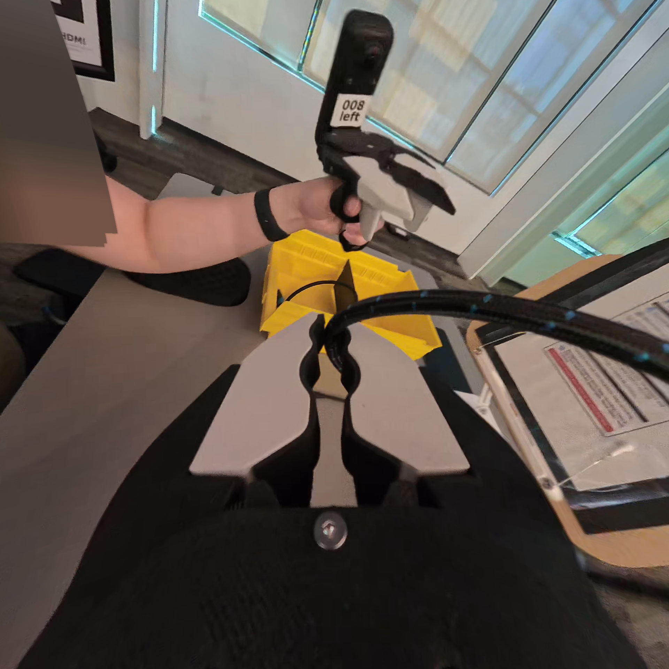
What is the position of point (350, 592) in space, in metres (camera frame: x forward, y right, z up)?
(0.043, 0.002, -0.040)

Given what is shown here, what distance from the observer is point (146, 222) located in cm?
35.0

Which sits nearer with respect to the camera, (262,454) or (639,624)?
(262,454)

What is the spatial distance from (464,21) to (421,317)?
9.443 feet

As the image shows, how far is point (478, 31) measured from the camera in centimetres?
213.2

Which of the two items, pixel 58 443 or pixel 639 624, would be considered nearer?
pixel 58 443

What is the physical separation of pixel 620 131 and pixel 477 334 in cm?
325.9

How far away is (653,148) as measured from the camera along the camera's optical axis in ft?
9.497

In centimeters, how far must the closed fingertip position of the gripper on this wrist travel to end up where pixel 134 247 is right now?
34.0

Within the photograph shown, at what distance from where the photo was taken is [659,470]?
11.09 inches

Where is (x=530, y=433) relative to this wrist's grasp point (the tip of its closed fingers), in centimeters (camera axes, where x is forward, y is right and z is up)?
(21.7, 25.4, -13.5)

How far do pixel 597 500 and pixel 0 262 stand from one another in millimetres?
1779

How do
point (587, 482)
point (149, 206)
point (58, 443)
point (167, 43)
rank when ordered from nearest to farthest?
point (58, 443) → point (587, 482) → point (149, 206) → point (167, 43)

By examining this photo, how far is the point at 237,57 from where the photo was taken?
2049 millimetres

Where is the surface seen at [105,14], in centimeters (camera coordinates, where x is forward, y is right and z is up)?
(59.1, -48.1, 67.3)

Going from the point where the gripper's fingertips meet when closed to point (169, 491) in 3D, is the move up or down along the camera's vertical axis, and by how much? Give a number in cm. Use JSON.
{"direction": "down", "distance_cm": 4.0}

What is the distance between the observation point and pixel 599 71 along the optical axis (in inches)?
91.81

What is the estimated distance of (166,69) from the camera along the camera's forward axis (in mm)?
2051

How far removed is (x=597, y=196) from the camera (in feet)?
10.589

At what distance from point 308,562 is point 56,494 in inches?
12.81

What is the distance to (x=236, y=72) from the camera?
83.02 inches

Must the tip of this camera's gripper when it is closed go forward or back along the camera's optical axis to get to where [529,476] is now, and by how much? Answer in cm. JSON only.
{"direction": "back", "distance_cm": 8.3}

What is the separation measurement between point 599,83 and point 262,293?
3.682 meters

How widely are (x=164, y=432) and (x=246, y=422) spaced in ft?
0.067

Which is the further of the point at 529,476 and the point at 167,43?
the point at 167,43

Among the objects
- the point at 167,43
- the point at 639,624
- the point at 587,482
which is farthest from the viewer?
the point at 167,43

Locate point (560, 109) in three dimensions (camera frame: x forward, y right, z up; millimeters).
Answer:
(2572, 2071, 2065)
